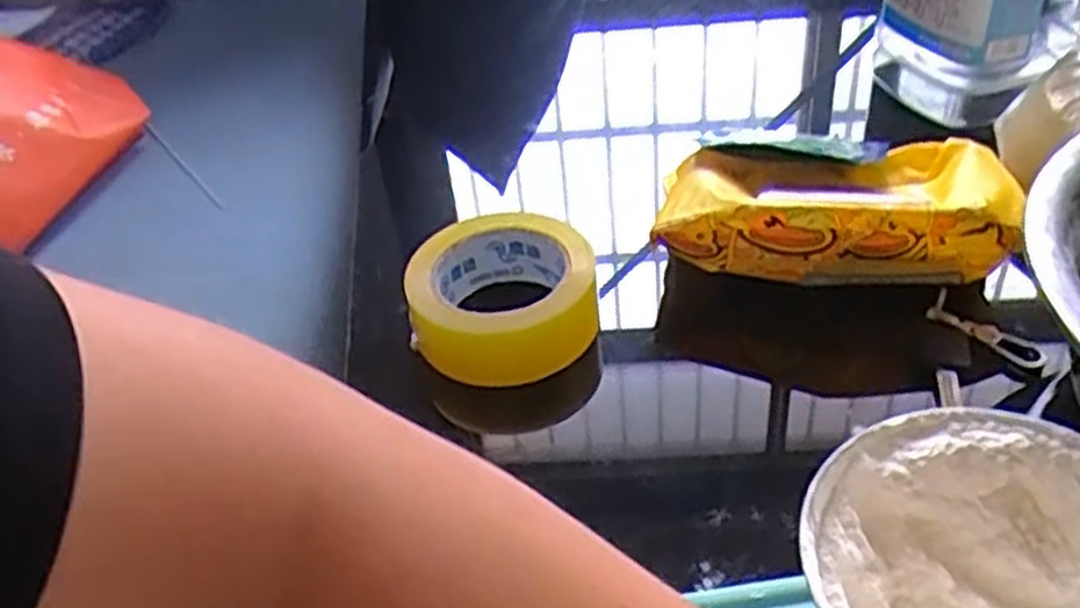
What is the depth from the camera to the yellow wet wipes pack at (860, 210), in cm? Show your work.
Edges: (656, 215), (1023, 210)
Actual span across the view ≈ 21.8 cm
Span in pixels = sqrt((1023 - 656)^2 + (215 - 210)^2) = 367 px
Focal length ≈ 930 px
Depth = focal length * actual span / span in pixels = 930 * 21.8 / 367 = 55.2 cm
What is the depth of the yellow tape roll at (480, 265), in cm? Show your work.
Edges: (405, 300), (598, 300)
Actual span across the view ≈ 11.2 cm
Span in pixels = 598 - 405 = 193 px
Depth = focal length * actual span / span in pixels = 930 * 11.2 / 193 = 54.0 cm
